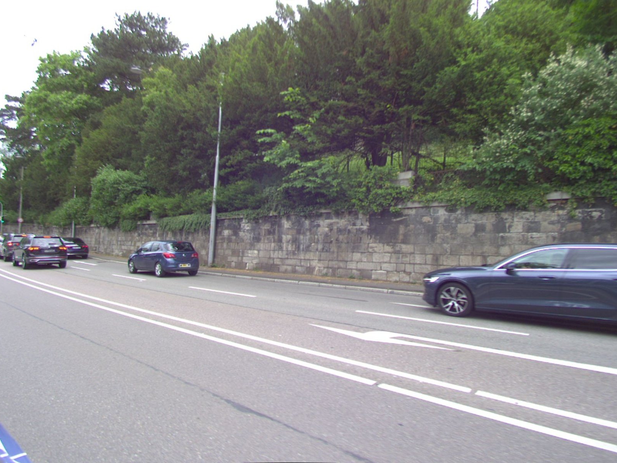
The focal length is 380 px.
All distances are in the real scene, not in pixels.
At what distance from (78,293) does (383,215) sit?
941cm

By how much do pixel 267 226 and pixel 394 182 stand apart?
6.06 metres

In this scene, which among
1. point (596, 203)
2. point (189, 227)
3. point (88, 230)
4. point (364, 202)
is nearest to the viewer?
point (596, 203)

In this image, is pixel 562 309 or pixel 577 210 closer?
pixel 562 309

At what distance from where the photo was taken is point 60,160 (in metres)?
44.3

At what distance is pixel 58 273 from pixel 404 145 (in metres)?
15.4

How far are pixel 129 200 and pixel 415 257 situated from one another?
21413 millimetres

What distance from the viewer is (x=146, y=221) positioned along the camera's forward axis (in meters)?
24.2

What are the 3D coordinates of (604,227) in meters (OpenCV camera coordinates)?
(6.87, -0.10, 9.24)

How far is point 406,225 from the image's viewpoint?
12271 mm

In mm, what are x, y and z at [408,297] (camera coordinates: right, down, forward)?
(2566, 1649, 10039)

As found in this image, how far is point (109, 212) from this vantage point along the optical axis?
28.1m

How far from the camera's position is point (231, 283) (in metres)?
13.5

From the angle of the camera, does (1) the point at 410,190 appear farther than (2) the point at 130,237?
No

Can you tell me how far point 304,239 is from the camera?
48.7ft

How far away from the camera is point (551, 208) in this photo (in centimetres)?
985

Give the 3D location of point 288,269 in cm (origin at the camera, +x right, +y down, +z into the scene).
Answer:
(-81, 148, 1539)

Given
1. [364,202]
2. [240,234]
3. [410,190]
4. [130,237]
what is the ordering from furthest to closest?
[130,237]
[240,234]
[364,202]
[410,190]

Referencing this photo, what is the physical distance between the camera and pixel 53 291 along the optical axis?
10831mm

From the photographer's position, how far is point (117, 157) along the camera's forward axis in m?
33.8

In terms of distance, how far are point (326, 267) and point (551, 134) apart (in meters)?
7.85

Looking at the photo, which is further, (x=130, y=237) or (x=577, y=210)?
(x=130, y=237)

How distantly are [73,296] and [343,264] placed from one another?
833cm
